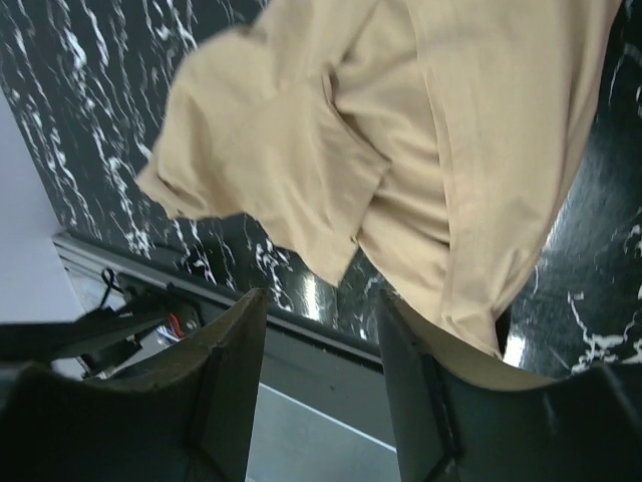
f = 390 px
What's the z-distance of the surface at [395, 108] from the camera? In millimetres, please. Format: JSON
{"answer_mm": 294}
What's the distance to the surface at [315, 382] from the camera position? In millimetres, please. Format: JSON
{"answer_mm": 519}
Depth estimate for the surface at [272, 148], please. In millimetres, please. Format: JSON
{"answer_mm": 344}
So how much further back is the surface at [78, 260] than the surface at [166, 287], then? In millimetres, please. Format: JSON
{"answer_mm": 141}
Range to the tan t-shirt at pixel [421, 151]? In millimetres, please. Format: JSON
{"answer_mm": 303}
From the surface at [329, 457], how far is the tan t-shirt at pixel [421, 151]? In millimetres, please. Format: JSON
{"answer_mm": 493}
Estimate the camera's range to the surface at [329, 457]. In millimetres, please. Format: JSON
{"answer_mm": 592}
